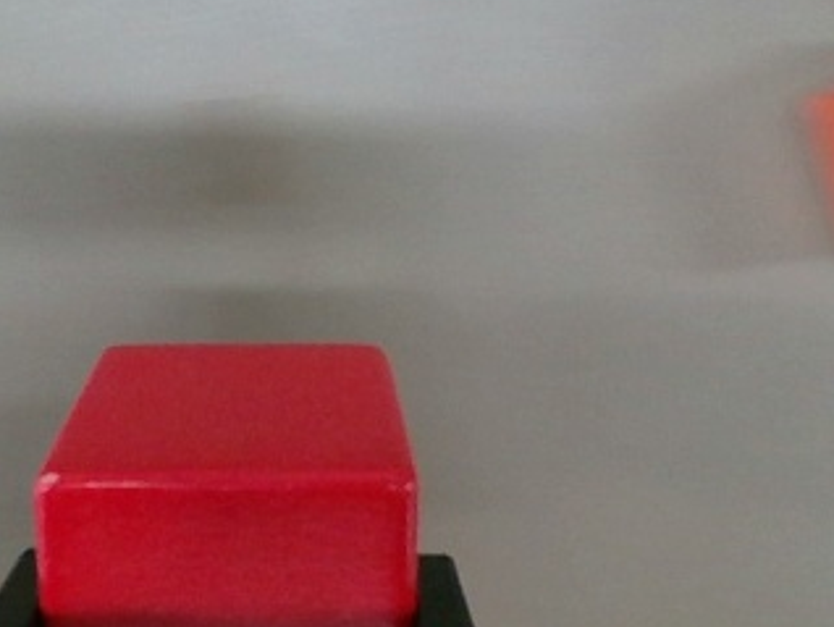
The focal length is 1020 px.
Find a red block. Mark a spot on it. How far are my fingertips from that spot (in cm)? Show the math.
Where the fingertips would meet: pixel (235, 605), depth ≈ 16.4 cm
Red block: pixel (224, 491), depth ≈ 13.2 cm
Ahead = object depth - fingertip depth = 13.2 - 16.4 = -3.2 cm
Right of the fingertips ≈ 0.1 cm
Down from the fingertips ≈ -2.7 cm
Distance = √(ahead² + right² + down²) = √((-3.2)² + 0.1² + (-2.7)²) = 4.2 cm
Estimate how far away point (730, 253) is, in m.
0.286
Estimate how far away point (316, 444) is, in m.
0.141
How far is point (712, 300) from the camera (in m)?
0.288
